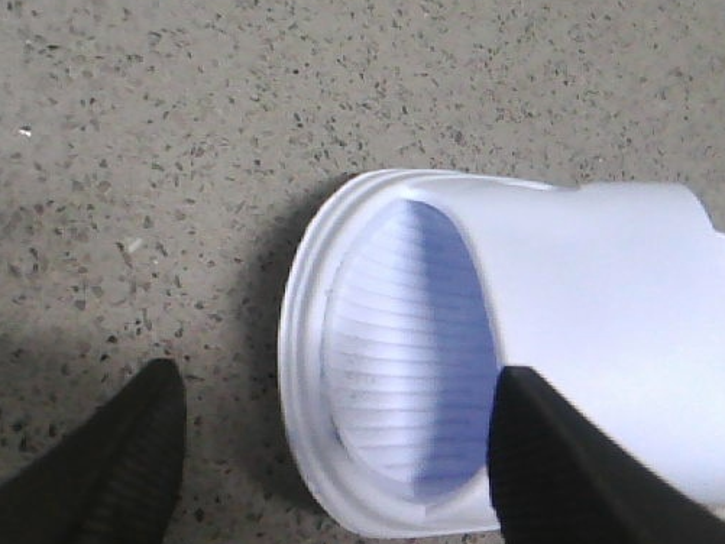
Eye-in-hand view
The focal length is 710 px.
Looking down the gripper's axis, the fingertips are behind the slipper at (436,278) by 7.4 centimeters.
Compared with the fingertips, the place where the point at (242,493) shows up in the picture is lower.
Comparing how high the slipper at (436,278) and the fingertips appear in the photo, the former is higher.
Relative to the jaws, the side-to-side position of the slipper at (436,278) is 2.6 centimeters to the right.
